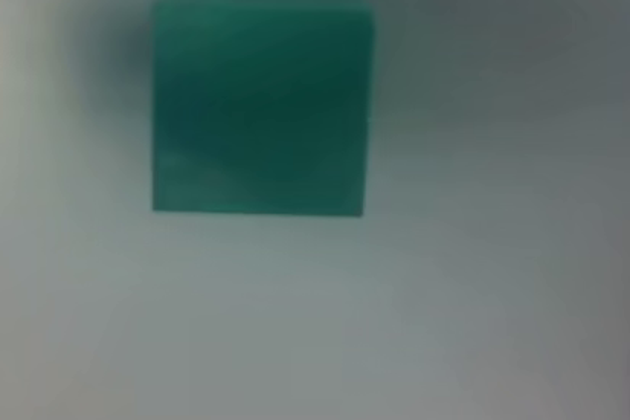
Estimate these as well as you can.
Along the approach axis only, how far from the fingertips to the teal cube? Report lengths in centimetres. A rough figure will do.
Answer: 6 centimetres
